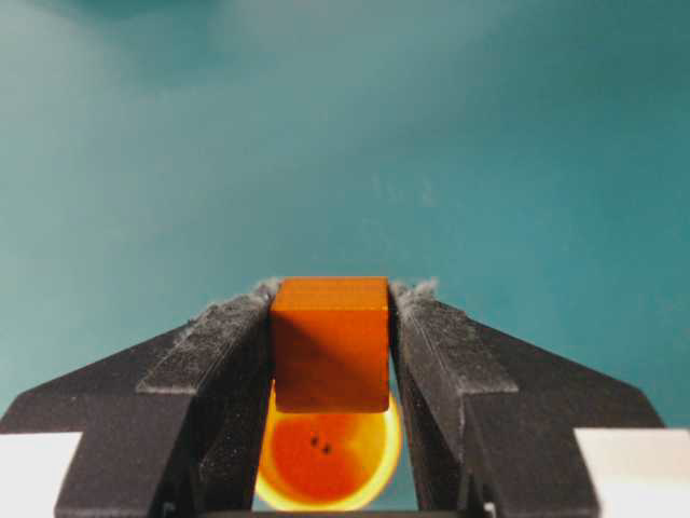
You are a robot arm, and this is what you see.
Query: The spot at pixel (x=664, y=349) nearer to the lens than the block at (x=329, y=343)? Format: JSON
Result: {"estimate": false}
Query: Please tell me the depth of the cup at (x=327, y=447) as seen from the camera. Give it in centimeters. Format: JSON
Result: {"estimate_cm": 29.1}
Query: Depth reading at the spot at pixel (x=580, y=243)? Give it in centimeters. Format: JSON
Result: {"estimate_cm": 33.0}
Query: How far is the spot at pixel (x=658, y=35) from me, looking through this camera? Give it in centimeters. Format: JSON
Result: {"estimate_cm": 36.7}
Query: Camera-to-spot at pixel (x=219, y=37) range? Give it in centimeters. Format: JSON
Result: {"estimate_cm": 36.7}
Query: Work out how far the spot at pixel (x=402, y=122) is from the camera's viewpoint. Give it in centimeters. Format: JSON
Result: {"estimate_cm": 35.1}
